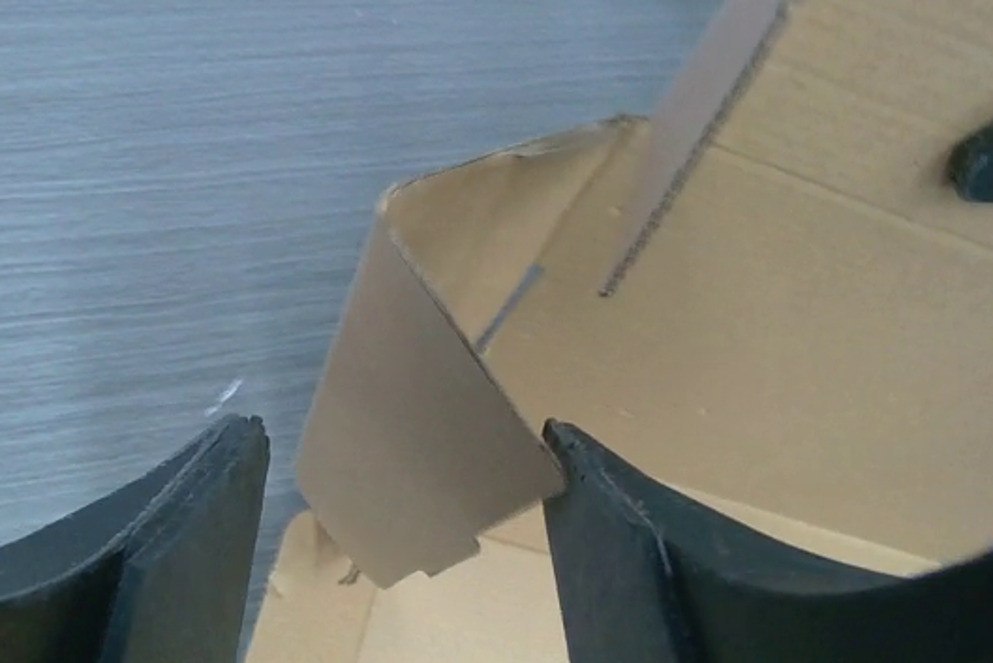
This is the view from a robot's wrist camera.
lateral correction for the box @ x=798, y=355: right
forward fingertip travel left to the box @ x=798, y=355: 52 mm
